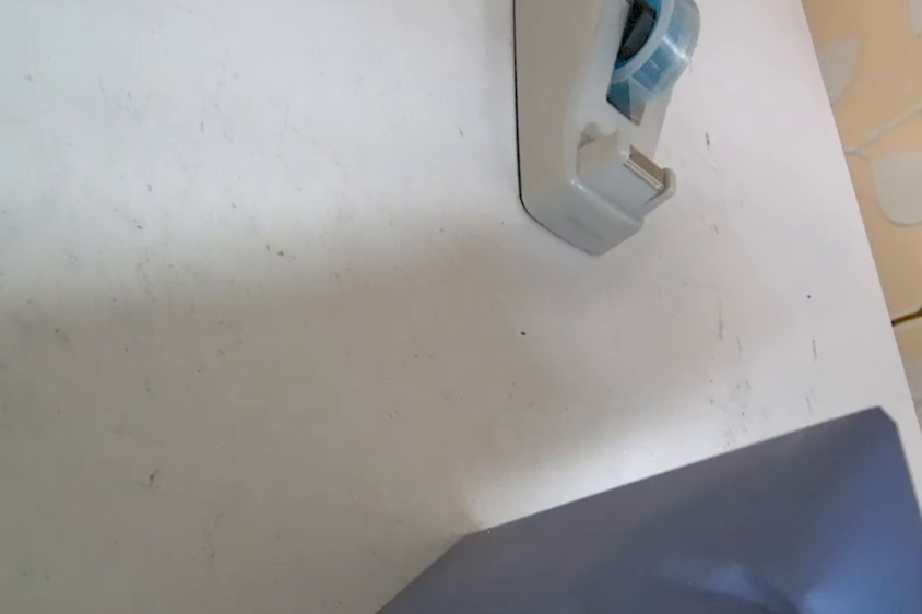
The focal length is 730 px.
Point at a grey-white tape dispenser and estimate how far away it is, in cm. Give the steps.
Location: (591, 86)
Edges: (515, 81), (676, 81)
Apparent span = 676 - 515 = 161 px
Physical span: about 6.4 cm
Depth = focal length * physical span / apparent span = 730 * 6.4 / 161 = 29.0 cm
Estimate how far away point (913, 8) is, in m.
0.614
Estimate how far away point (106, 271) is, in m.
0.170
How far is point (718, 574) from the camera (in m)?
0.112
